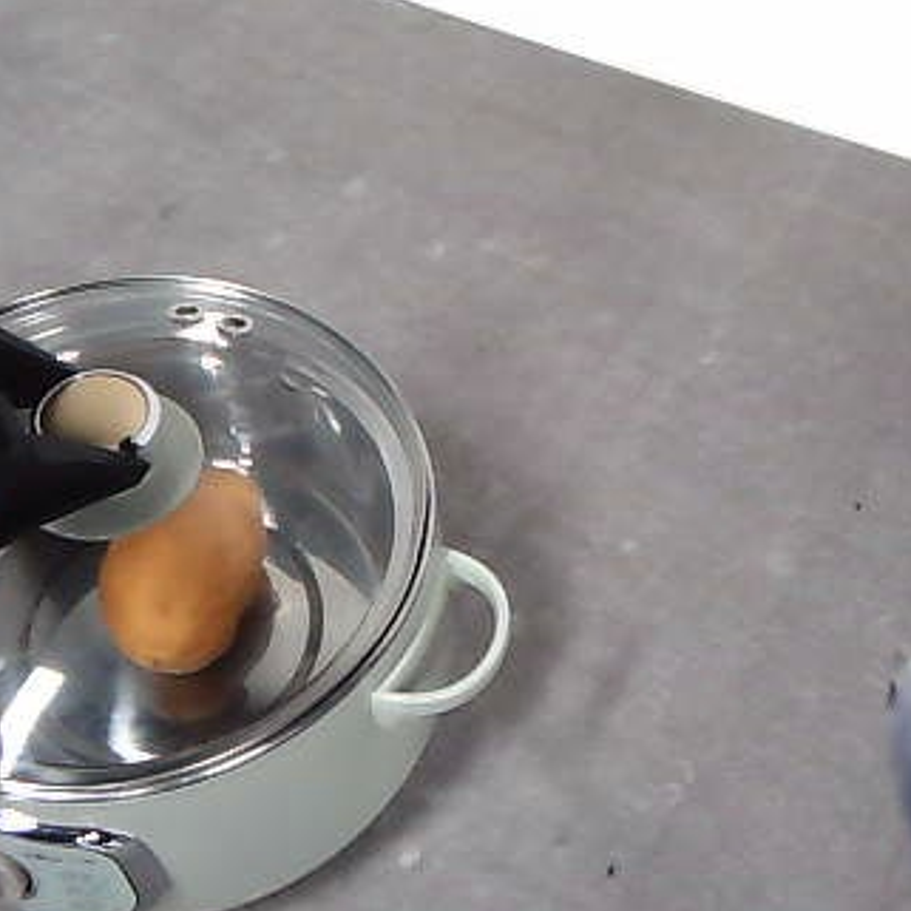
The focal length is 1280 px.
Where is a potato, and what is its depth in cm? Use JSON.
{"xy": [188, 574], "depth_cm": 52.5}
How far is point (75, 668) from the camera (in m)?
0.572
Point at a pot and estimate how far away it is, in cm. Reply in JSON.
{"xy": [282, 781], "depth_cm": 45.9}
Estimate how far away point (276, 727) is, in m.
0.446
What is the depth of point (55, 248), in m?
0.799
